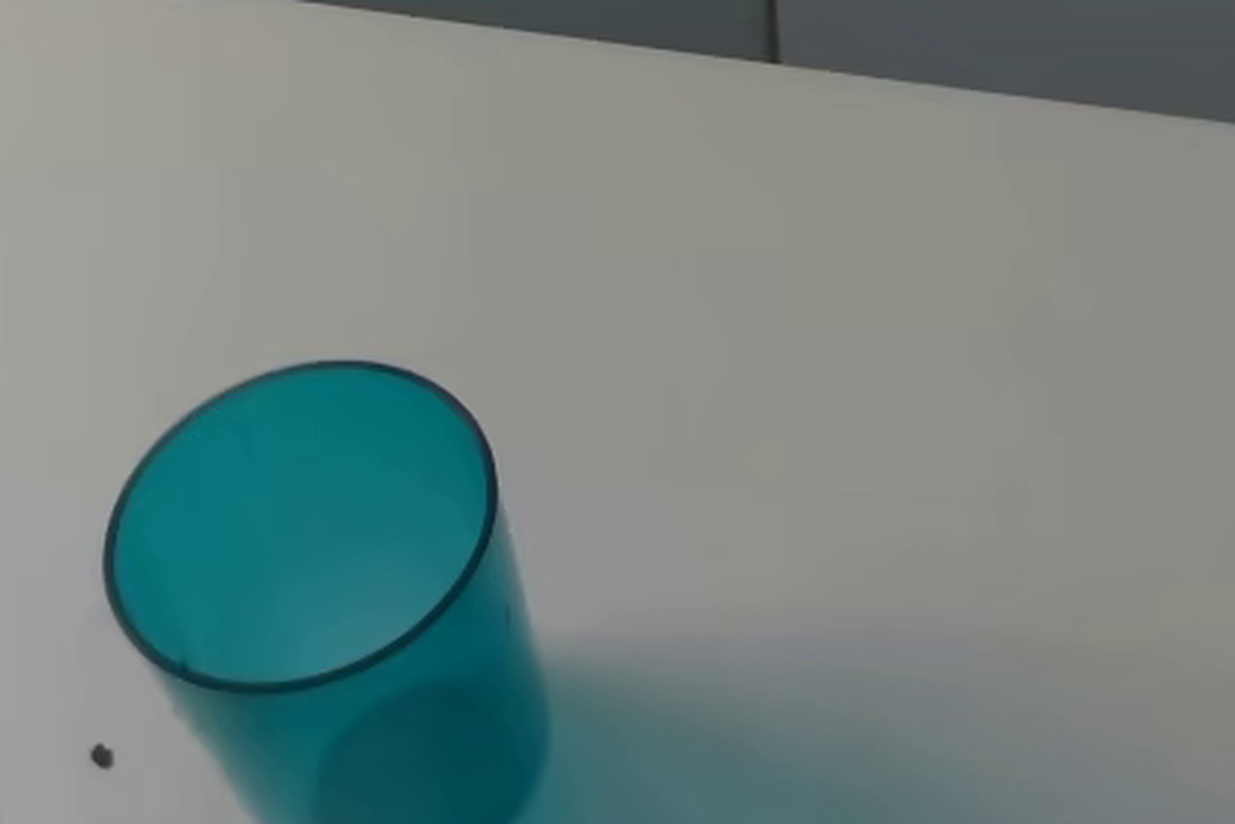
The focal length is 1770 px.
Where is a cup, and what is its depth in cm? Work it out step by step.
Location: (310, 557)
Endpoints: (210, 399), (508, 823)
Size in pixels = √((508 - 210)² + (823 - 399)²) = 518 px
True size ≈ 11.0 cm
Distance from the camera = focal length · true size / size in pixels = 1770 · 11.0 / 518 = 37.6 cm
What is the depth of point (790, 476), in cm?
43.4
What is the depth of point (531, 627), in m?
0.412
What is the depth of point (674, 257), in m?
0.487
